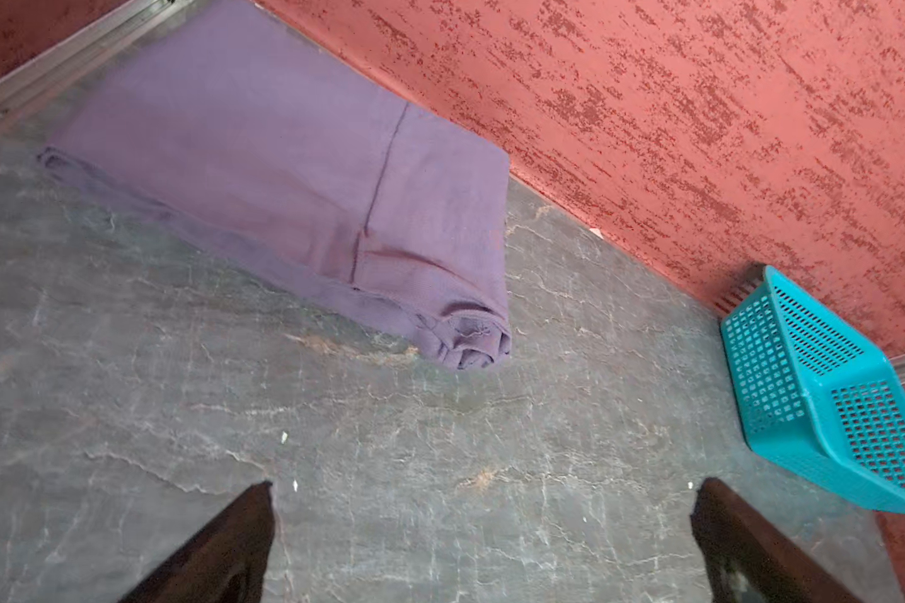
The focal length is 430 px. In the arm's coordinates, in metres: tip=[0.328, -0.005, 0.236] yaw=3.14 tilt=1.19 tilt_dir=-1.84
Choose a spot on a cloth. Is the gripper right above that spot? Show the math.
Cloth: pixel (230, 137)
Going straight down, the gripper lands at: (272, 563)
Offset right in the image ≈ -0.108 m
Offset up in the image ≈ 0.254 m
Image right, in the arm's axes = (cos(yaw), sin(yaw)) = (cos(3.14), sin(3.14)) = (-1.000, 0.002)
Image up, in the arm's axes = (-sin(yaw), cos(yaw)) = (-0.002, -1.000)
Move = offset right × image right + offset up × image up = -0.108 × (-1.000, 0.002) + 0.254 × (-0.002, -1.000) = (0.107, -0.254) m
Goal = tip + move = (0.328, -0.005) + (0.107, -0.254) = (0.435, -0.259) m
Distance to move = √(0.107² + (-0.254)²) = 0.276 m
Lined up (within 0.02 m)? 0.276 ≥ 0.02, so no
